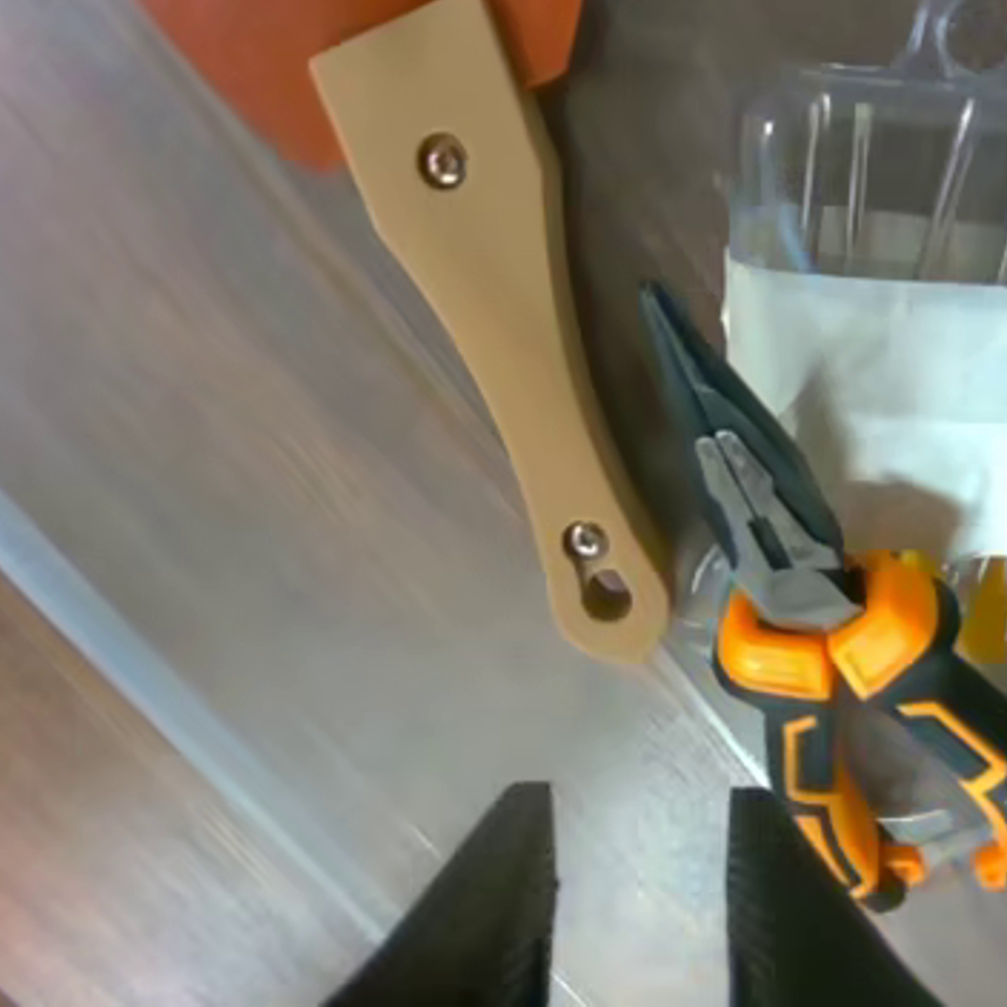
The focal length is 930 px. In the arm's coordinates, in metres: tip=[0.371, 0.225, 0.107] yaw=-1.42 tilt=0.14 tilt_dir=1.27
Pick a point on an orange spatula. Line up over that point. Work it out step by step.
Orange spatula: at (399, 58)
Where the gripper would land: (700, 462)
Gap right in the image ≈ -0.055 m
Gap up in the image ≈ 0.079 m
Image right, in the arm's axes = (cos(yaw), sin(yaw)) = (cos(-1.42), sin(-1.42)) = (0.150, -0.989)
Image up, in the arm's axes = (-sin(yaw), cos(yaw)) = (0.989, 0.150)
Move = gap right * image right + gap up * image up = -0.055 * (0.150, -0.989) + 0.079 * (0.989, 0.150) = (0.070, 0.066) m
New position = tip + move = (0.371, 0.225) + (0.070, 0.066) = (0.441, 0.291) m
Length of the move = sqrt(0.070^2 + 0.066^2) = 0.096 m
Lined up before the move (within 0.02 m)? 0.096 >= 0.02, so no
